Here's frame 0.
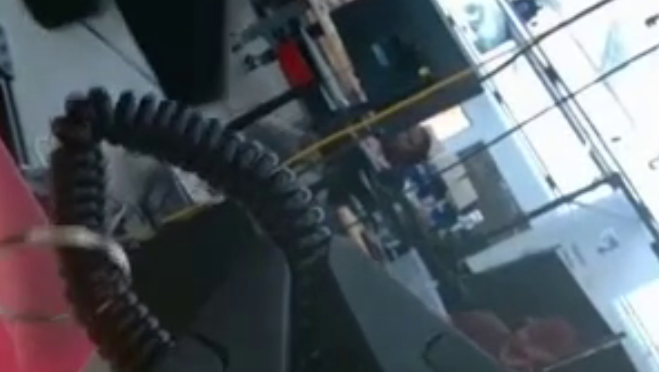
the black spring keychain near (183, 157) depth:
0.11 meters
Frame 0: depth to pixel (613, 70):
3.96 meters
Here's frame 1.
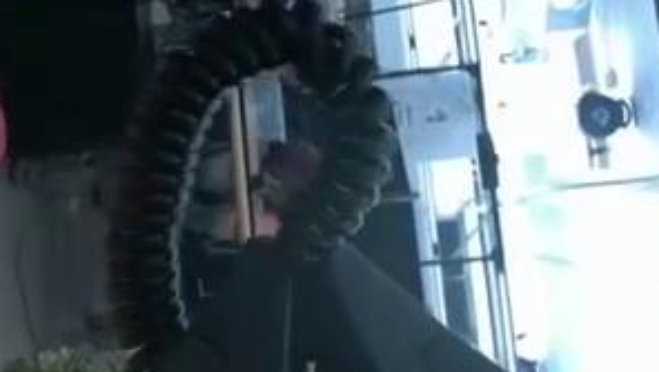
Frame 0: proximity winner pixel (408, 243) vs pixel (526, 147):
Pixel (408, 243)
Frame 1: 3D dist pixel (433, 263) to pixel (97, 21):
2.47 meters
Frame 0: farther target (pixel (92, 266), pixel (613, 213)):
Pixel (613, 213)
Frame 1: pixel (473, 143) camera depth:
4.07 meters
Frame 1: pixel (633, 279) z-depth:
3.86 meters
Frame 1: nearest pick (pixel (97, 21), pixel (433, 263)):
Pixel (97, 21)
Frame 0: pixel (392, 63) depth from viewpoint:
3.22 meters
